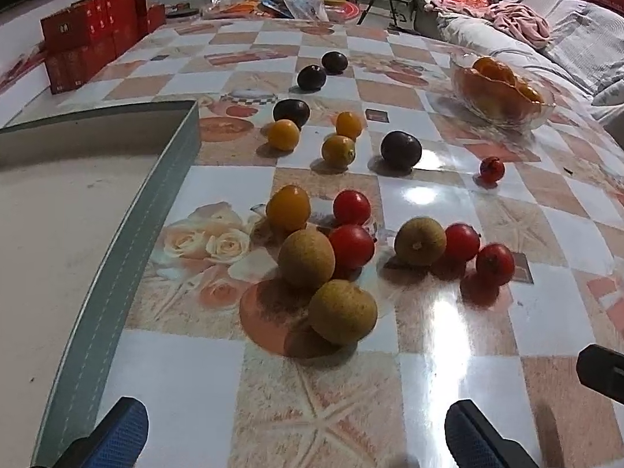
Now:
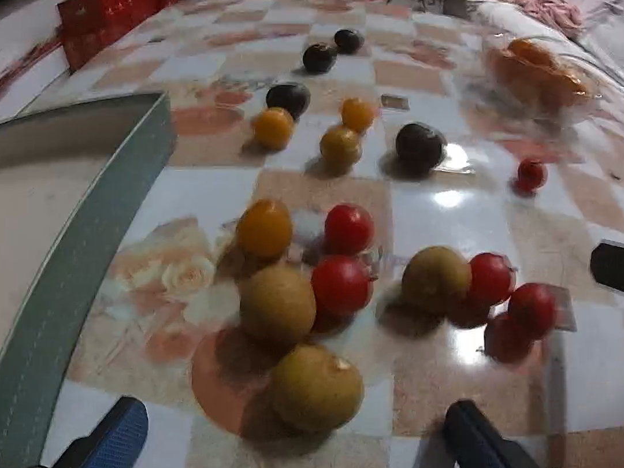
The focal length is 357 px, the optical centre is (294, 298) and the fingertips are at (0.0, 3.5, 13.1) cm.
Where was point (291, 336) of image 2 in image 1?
[318, 280]
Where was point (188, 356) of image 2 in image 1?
[235, 301]
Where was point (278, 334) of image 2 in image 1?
[309, 278]
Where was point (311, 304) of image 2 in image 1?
[332, 256]
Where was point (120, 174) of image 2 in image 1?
[171, 164]
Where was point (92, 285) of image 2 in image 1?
[145, 255]
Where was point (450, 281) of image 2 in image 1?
[432, 240]
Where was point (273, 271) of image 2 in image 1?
[303, 231]
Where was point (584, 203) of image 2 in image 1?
[539, 192]
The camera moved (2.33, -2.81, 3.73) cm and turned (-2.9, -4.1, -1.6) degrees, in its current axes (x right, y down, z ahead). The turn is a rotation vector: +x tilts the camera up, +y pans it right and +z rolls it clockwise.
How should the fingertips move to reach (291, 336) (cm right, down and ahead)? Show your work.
In image 1: (318, 280)
Lens distortion: small
Without the rotation = (318, 280) rotated by (2.9, 4.1, 1.6) degrees = (345, 263)
Parallax in y = 263 - 336 = -73 px
Pixels from centre = 263 - 298 = -35 px
Depth = (focal length * move down - pixels from centre * move ahead) / parallax = (357 * (-2.81) - (-35) * 3.73) / (-73) = (-1003.17 - (-130.55)) / (-73) = -872.62 / (-73) = 12.0 cm
Right of the camera = (x - centre x) * depth / focal length = (291 - 294) * 12.0 / 357 = -0.1 cm
Down from the camera = (y - centre y) * depth / focal length = (336 - 298) * 12.0 / 357 = 1.3 cm
Offset = (right, down, depth) - fingertips = (-0.1, 1.3, 12.0) - (0.0, 3.5, 13.1) = (-0.1, -2.2, -1.1) cm
Between the fingers? no
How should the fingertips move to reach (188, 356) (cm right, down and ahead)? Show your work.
In image 1: (235, 301)
Lens distortion: small
Without the rotation = (235, 301) rotated by (2.9, 4.1, 1.6) degrees = (261, 282)
Parallax in y = 282 - 356 = -74 px
Pixels from centre = 282 - 298 = -16 px
Depth = (focal length * move down - pixels from centre * move ahead) / parallax = (357 * (-2.81) - (-16) * 3.73) / (-74) = (-1003.17 - (-59.68)) / (-74) = -943.49 / (-74) = 12.7 cm
Right of the camera = (x - centre x) * depth / focal length = (188 - 294) * 12.7 / 357 = -3.8 cm
Down from the camera = (y - centre y) * depth / focal length = (356 - 298) * 12.7 / 357 = 2.1 cm
Offset = (right, down, depth) - fingertips = (-3.8, 2.1, 12.7) - (0.0, 3.5, 13.1) = (-3.8, -1.4, -0.4) cm
Between the fingers? maybe
